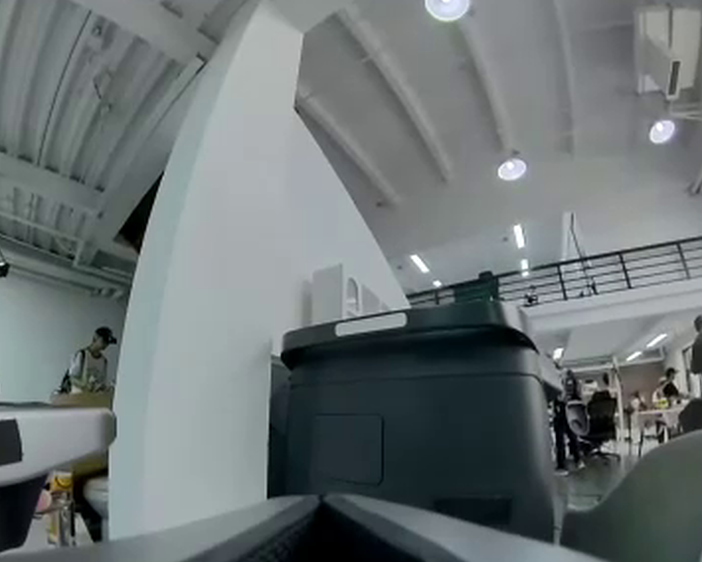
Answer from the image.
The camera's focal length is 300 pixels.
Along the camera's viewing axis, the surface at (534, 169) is 4.99 m out.
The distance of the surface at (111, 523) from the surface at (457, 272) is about 6.18 m.
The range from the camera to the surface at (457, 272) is 5.91 m.
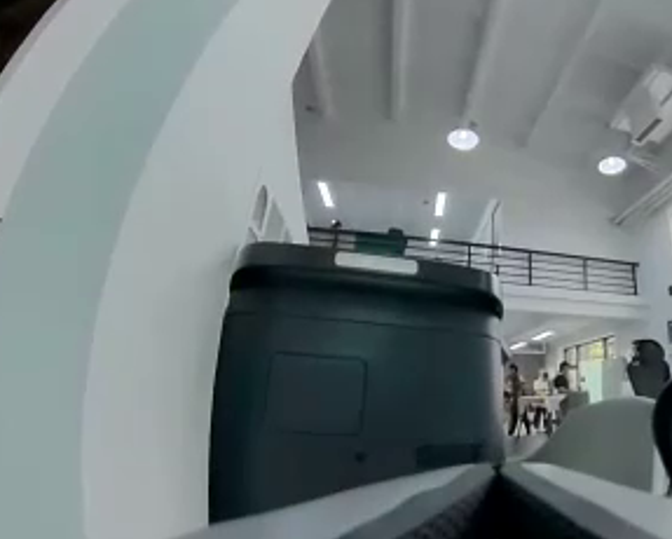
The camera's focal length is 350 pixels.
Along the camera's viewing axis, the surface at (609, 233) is 5.20 m out.
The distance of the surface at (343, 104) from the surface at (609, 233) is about 5.45 m.
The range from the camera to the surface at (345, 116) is 6.12 m.
